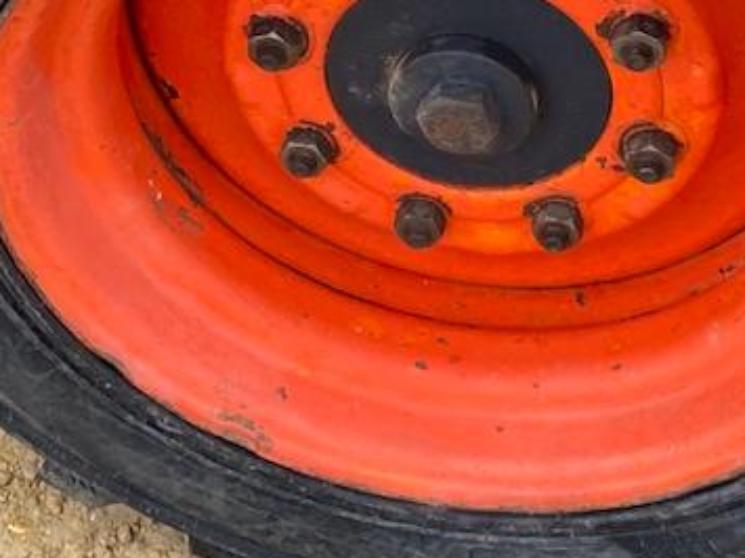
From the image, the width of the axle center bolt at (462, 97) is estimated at 7 centimetres.
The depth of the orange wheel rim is 126 centimetres.
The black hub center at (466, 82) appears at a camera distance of 117 centimetres.
